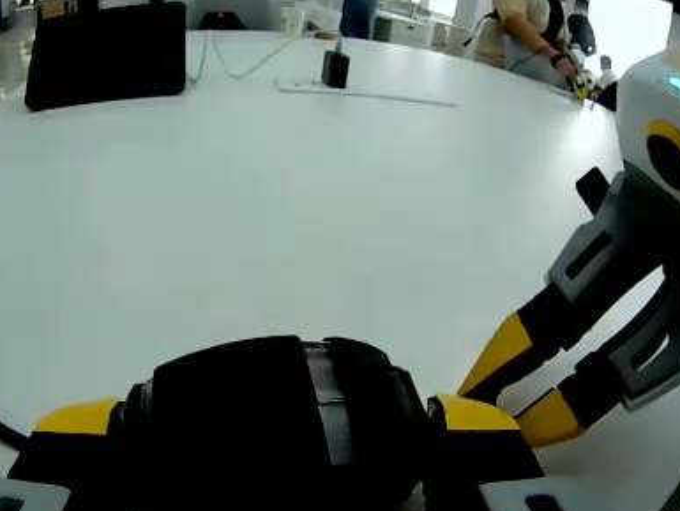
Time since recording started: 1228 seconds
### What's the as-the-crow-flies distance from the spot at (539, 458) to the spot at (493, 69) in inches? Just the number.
53.6

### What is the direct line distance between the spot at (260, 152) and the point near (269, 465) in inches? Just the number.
12.3

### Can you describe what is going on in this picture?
A robot's gripper with yellow-tipped fingers holds a bulky black object over a large white table, and a second gripper reaches in from the right. Dark items and a thin cable sit toward the far side of the table. A person is partly visible in the background at the upper right.

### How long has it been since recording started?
1228 seconds

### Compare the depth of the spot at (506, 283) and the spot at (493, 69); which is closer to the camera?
spot at (506, 283)

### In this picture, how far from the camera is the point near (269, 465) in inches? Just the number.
2.7

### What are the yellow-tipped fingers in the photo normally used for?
Gripping and holding objects

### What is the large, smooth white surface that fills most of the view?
It is a white tabletop.

